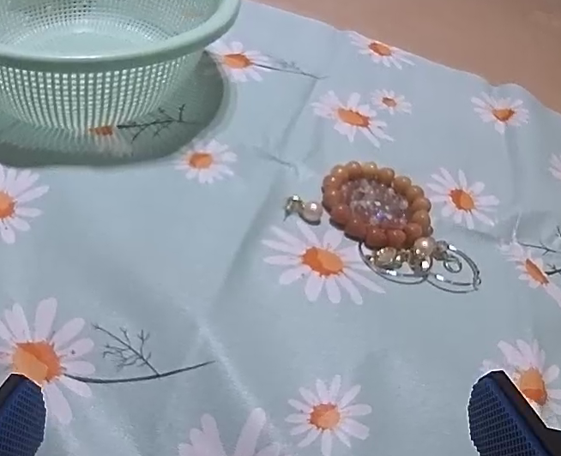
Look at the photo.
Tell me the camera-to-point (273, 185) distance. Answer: approximately 0.319 m
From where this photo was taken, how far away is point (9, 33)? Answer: approximately 0.365 m
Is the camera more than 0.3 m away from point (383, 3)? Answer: yep
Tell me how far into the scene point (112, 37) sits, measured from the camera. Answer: approximately 0.404 m
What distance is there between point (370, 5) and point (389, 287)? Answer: approximately 0.419 m
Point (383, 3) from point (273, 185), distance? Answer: approximately 0.392 m
